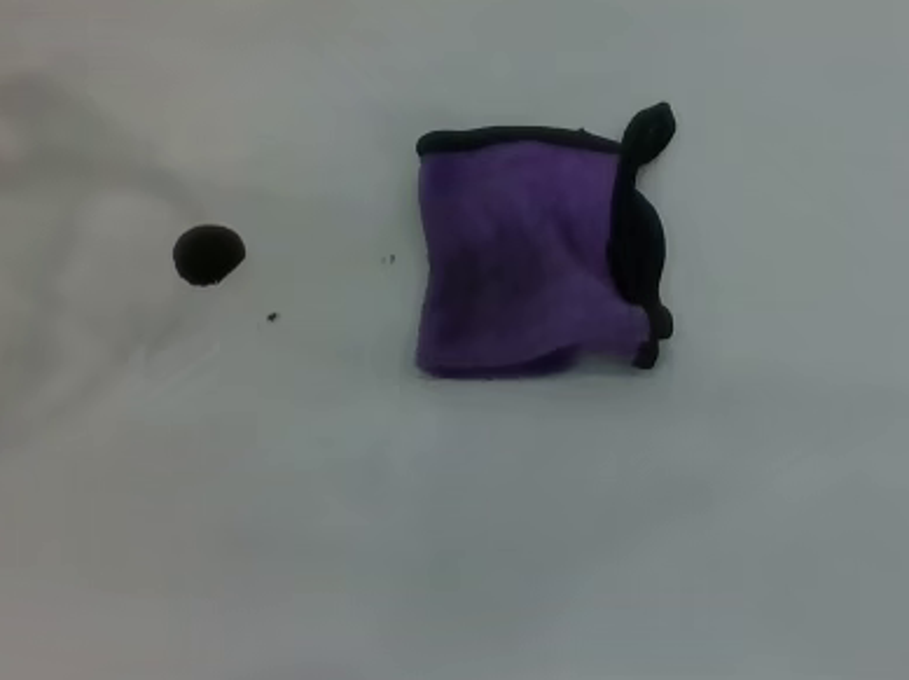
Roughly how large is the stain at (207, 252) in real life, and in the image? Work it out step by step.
Real span ≈ 2.8 cm
Opposite edges: (183, 276), (230, 230)
Span in pixels = √((230 - 183)² + (276 - 230)²) = 66 px
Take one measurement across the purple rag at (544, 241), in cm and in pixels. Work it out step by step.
Real span ≈ 9.7 cm
Opposite edges: (426, 241), (662, 241)
Span in pixels = 662 - 426 = 236 px
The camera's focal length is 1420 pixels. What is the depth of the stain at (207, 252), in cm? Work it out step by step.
Distance from the camera = focal length × real span / span in pixels = 1420 × 2.8 / 66 = 60.2 cm
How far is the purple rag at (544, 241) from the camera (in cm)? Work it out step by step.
Distance from the camera = focal length × real span / span in pixels = 1420 × 9.7 / 236 = 58.4 cm
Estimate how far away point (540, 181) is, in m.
0.589
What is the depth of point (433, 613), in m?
0.511
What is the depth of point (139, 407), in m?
0.564
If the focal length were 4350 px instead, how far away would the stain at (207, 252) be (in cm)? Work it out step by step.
Distance from the camera = focal length × real span / span in pixels = 4350 × 2.8 / 66 = 184.5 cm
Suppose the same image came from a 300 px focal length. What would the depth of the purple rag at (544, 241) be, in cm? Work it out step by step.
Distance from the camera = focal length × real span / span in pixels = 300 × 9.7 / 236 = 12.3 cm
